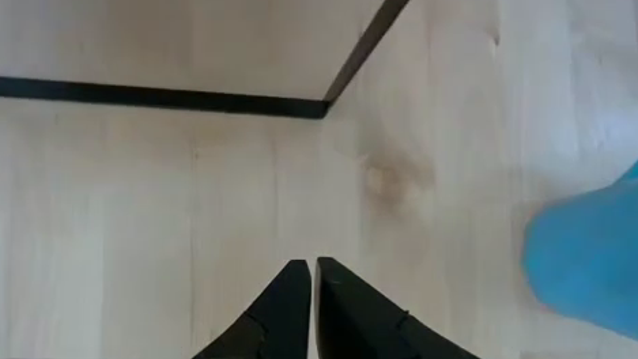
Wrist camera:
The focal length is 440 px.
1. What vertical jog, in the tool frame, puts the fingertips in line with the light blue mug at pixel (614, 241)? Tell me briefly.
Go 0.025 m down.
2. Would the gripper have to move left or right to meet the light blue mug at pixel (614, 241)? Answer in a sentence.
For alignment with the light blue mug at pixel (614, 241), the direction of travel is right.
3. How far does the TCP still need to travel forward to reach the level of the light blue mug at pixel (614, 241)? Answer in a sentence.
Counting only the direction the gripper points, the light blue mug at pixel (614, 241) is ahead of the jaw tips by 0.078 m.
